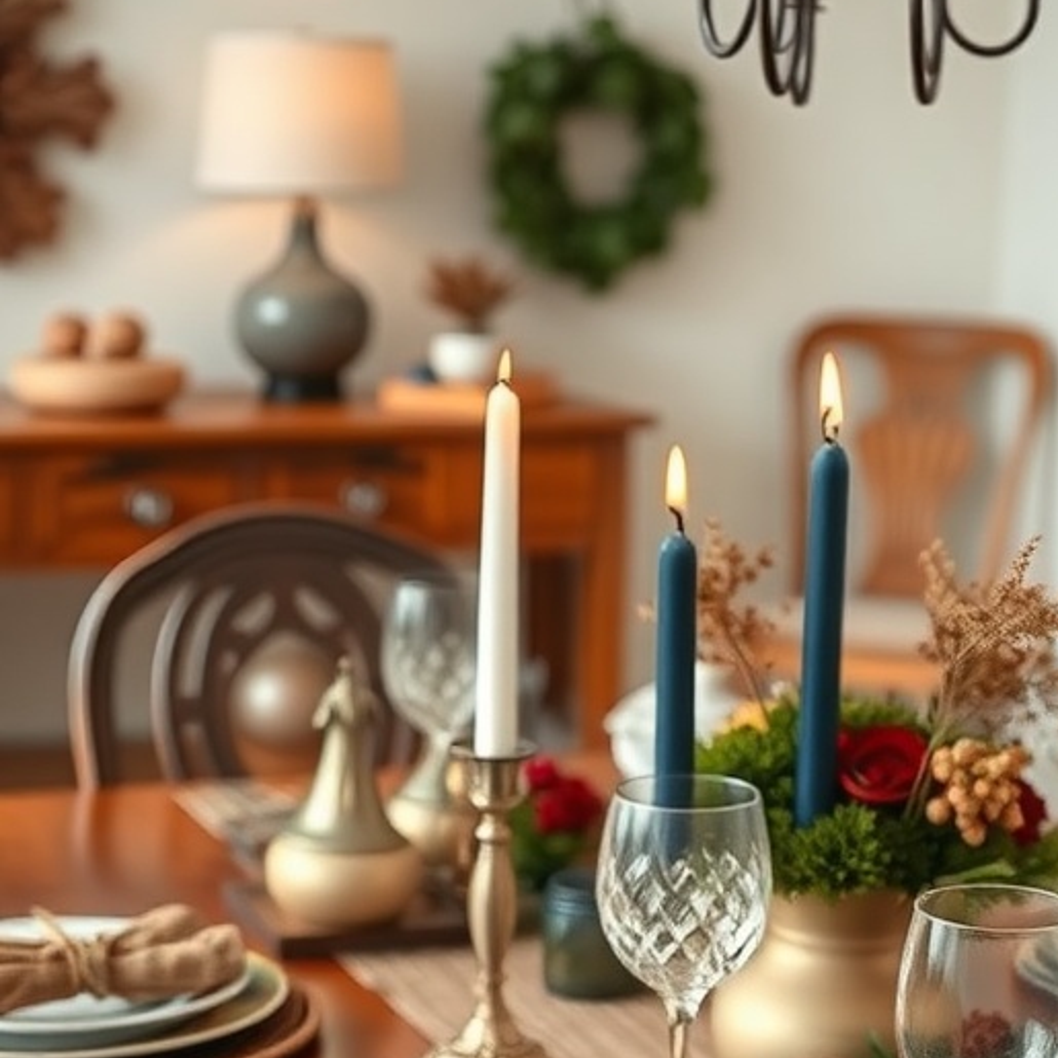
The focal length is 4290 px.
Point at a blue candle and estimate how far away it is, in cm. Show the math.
Location: (824, 613)
Edge pixels: (812, 822), (828, 352)
Span in the image = sqrt((828 - 812)^2 + (822 - 352)^2) = 470 px
Actual span ≈ 25.4 cm
Depth = focal length * actual span / span in the image = 4290 * 25.4 / 470 = 231.8 cm
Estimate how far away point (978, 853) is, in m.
2.35
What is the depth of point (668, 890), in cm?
219.1
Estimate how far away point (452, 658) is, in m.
3.00
